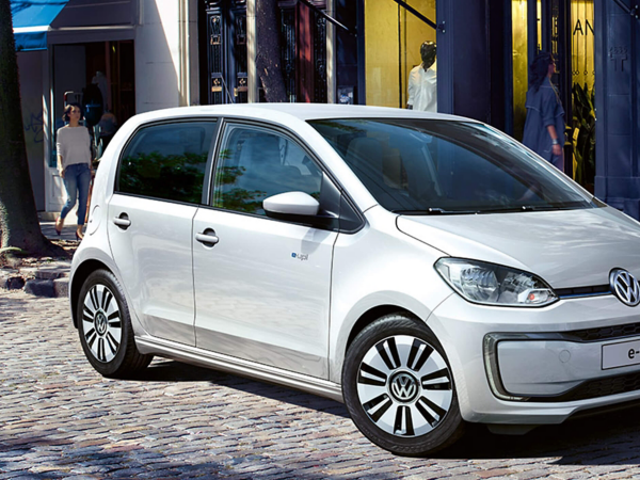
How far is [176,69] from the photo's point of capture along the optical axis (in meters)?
17.4

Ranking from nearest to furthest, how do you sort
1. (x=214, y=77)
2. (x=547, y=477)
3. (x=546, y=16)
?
(x=547, y=477) → (x=546, y=16) → (x=214, y=77)

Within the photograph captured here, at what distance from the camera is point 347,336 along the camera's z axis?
5523 mm

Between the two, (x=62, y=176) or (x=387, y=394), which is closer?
(x=387, y=394)

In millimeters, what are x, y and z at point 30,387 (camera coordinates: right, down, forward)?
(-1706, 870, 6968)

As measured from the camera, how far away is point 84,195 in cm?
1543

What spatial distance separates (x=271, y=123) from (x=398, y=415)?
176 cm

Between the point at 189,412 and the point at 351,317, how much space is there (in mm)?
1321

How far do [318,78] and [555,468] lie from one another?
11.3 meters

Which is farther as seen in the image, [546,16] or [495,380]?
[546,16]

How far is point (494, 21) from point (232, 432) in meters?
9.12

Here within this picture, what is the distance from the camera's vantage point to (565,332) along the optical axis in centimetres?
501

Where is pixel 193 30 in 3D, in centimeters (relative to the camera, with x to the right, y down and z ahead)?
(-185, -307, 1733)

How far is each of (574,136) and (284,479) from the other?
367 inches

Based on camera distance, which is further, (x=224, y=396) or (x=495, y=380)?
(x=224, y=396)

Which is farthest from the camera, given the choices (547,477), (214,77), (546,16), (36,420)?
(214,77)

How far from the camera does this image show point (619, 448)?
18.0 feet

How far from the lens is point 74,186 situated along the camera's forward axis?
15.4m

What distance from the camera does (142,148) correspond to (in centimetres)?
704

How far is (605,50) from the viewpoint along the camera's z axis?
1188cm

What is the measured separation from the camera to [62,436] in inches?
227

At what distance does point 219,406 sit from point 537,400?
2.04m

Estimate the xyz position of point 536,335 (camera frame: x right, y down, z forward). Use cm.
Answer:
(91, 40, 498)
